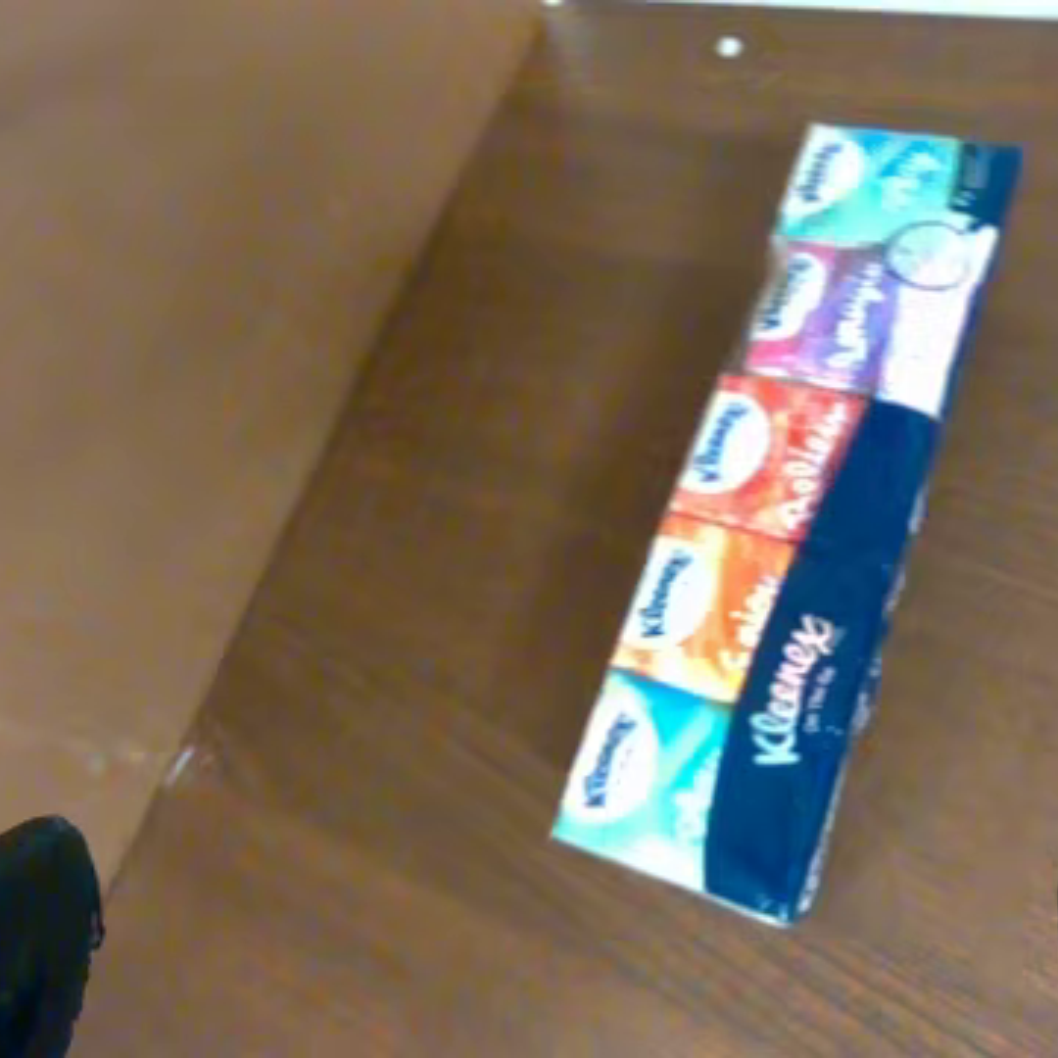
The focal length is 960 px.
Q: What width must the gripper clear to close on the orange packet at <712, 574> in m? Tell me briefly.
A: In reality, the orange packet at <712, 574> is 0.042 m wide.
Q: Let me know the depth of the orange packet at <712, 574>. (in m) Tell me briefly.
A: From the lens, the orange packet at <712, 574> is about 0.295 m away.
